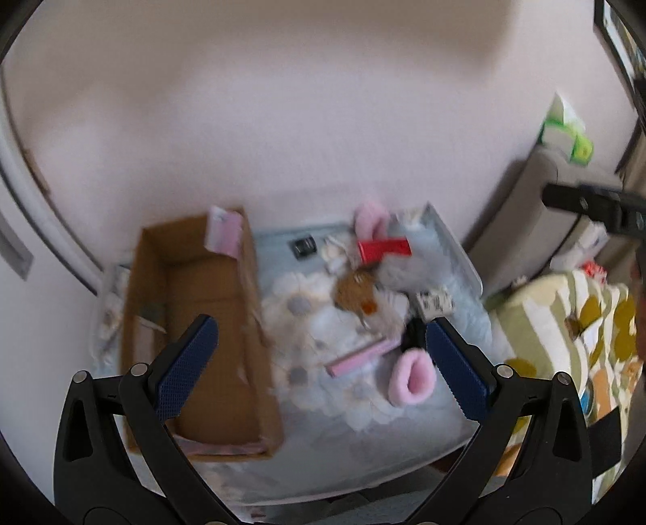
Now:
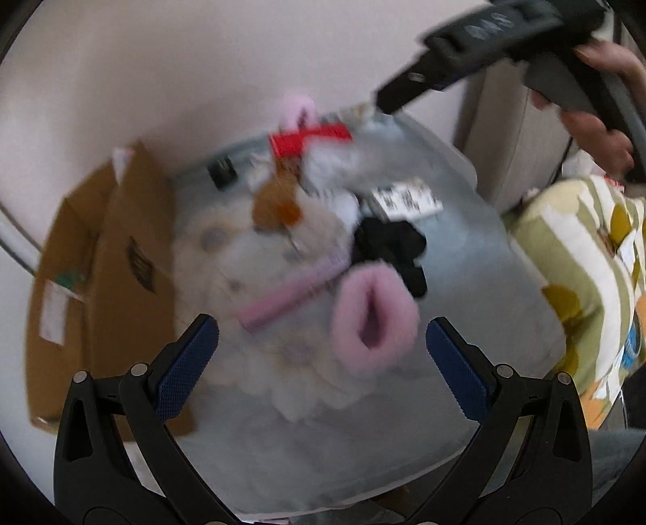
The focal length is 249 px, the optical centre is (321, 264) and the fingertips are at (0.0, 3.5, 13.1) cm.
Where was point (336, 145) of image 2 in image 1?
[400, 258]
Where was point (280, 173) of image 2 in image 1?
[360, 271]
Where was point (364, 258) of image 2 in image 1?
[413, 345]
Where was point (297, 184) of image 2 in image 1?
[373, 284]
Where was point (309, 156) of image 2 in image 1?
[382, 264]
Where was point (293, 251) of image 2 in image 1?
[362, 327]
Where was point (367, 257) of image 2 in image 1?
[414, 345]
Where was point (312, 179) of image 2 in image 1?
[382, 282]
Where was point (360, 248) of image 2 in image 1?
[409, 337]
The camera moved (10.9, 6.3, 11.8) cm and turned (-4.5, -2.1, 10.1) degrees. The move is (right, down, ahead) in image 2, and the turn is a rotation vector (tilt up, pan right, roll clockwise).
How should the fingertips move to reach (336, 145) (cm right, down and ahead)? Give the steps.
Same point in image 1: (400, 258)
Lens distortion: too large to triangulate
Depth by eye: about 26.5 cm
Right of the camera: about 1.8 cm
Down from the camera: about -13.7 cm
From the fingertips = (right, down, depth) - fingertips = (1.8, -13.7, 26.5) - (0.0, 3.5, 13.1) = (1.8, -17.2, 13.4) cm
Would the fingertips close on that exact spot? no
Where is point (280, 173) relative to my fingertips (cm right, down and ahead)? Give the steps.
Same point in image 1: (360, 271)
Lens distortion: small
With the camera's turn undone = (360, 271) rotated by (4.5, 2.1, -10.1) degrees = (368, 244)
Parallax in x = 368 - 280 = 88 px
Pixels from centre = 368 - 321 = 47 px
Depth = (focal length * move right - pixels from centre * move ahead) / parallax = (249 * 10.9 - 47 * 11.8) / 88 = (2714.1 - 554.6) / 88 = 2159.5 / 88 = 24.5 cm
Right of the camera: about -4.2 cm
Down from the camera: about -9.5 cm
From the fingertips = (right, down, depth) - fingertips = (-4.2, -9.5, 24.5) - (0.0, 3.5, 13.1) = (-4.2, -13.0, 11.4) cm
Would the fingertips close on that exact spot? no
